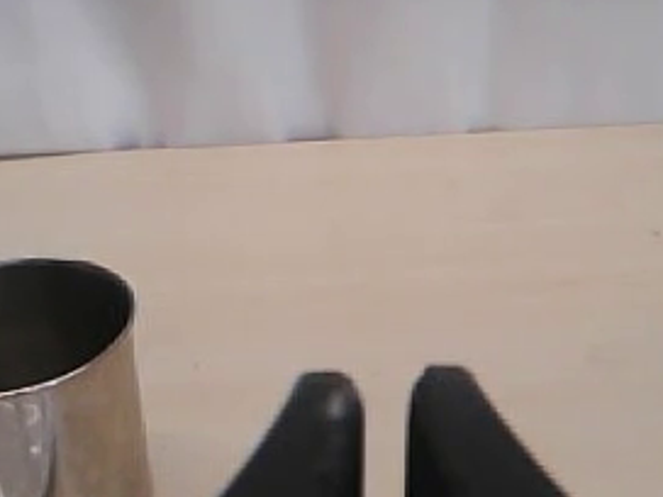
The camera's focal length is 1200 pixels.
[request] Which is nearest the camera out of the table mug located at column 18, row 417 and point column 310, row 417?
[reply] point column 310, row 417
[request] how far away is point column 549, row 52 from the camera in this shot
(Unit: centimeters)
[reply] about 70.8 centimeters
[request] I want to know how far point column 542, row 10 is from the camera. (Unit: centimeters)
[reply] about 69.4 centimeters
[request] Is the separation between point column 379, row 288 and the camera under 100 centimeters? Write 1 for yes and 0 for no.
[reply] 1
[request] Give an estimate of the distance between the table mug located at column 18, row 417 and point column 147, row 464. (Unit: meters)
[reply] about 0.076 meters
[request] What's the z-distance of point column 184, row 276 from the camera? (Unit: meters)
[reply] about 0.589 meters
